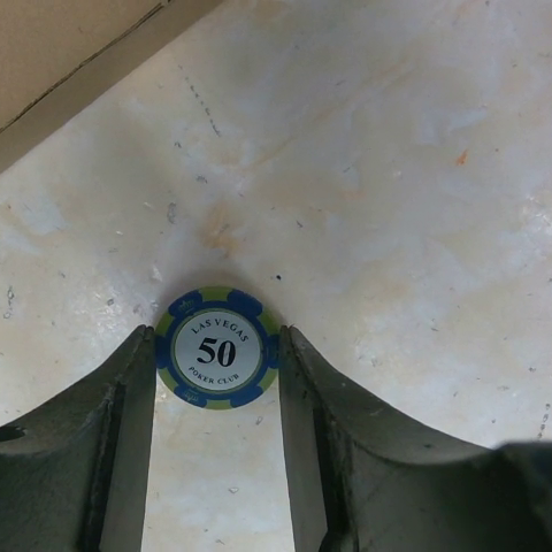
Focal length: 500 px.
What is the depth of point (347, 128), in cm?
13.4
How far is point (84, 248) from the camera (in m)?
0.153
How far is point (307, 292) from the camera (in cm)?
14.7
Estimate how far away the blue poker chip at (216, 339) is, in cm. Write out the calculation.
Real size: about 3.8 cm
Edge pixels: (216, 286), (216, 408)
Apparent size = 408 - 286 = 122 px
Depth = focal length * real size / apparent size = 500 * 3.8 / 122 = 15.6 cm
